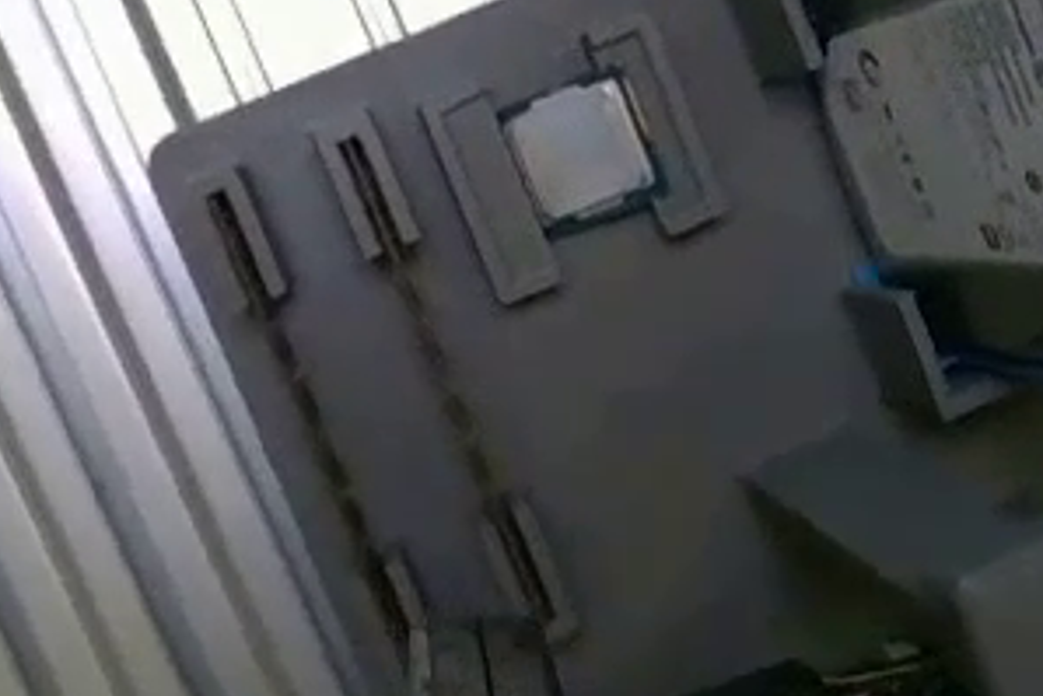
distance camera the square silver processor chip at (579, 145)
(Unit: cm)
36.0 centimeters
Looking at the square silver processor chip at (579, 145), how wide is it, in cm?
3.1 centimeters
